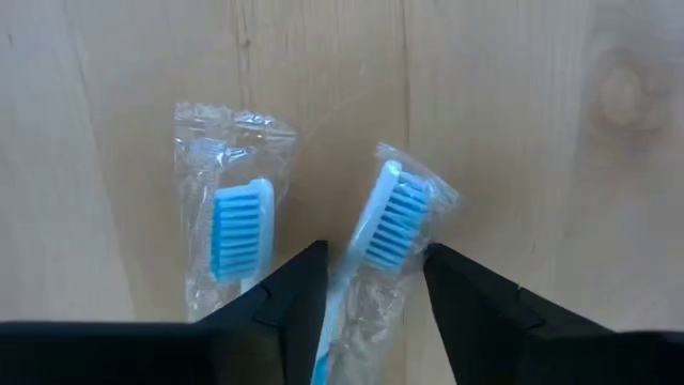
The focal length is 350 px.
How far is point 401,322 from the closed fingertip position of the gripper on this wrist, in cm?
2.3

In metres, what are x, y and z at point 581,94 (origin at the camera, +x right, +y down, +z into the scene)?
(0.062, -0.027, 0.090)

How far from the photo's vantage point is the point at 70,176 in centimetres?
10.3

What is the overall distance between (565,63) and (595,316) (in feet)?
0.256

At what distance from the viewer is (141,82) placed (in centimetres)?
9.4

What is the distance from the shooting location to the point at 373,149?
0.317 ft

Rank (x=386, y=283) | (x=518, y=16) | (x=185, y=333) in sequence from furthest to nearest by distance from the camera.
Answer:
(x=386, y=283) > (x=518, y=16) > (x=185, y=333)

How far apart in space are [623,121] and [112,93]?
0.457 feet

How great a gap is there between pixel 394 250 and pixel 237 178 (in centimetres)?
5.1

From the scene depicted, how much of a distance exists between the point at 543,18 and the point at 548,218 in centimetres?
5.4

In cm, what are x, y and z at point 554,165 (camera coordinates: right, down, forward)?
(5.8, -0.9, 9.5)

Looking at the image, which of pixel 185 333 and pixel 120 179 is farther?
pixel 120 179

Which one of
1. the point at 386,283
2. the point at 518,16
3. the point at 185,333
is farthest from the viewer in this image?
the point at 386,283

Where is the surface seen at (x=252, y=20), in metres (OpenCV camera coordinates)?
(-0.024, -0.045, 0.089)

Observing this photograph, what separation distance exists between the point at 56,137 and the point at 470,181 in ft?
0.396

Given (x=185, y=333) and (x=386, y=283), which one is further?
(x=386, y=283)

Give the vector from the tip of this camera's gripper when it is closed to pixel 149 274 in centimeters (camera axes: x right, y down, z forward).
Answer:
(-7.4, 0.6, 0.2)

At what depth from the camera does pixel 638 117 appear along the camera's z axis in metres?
0.091

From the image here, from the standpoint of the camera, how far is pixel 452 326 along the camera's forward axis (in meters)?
0.086

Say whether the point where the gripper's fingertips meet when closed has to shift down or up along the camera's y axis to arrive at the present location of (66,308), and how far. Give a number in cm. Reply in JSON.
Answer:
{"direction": "down", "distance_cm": 1.9}

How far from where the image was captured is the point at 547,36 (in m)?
0.086

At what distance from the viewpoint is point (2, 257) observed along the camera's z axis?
112 millimetres

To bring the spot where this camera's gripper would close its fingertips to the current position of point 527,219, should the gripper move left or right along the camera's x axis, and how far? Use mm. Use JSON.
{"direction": "right", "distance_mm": 43}

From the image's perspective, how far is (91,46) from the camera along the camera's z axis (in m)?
0.092

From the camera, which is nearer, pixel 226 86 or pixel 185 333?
pixel 185 333

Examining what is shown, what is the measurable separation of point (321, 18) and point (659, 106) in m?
0.091

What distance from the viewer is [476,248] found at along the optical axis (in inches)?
4.08
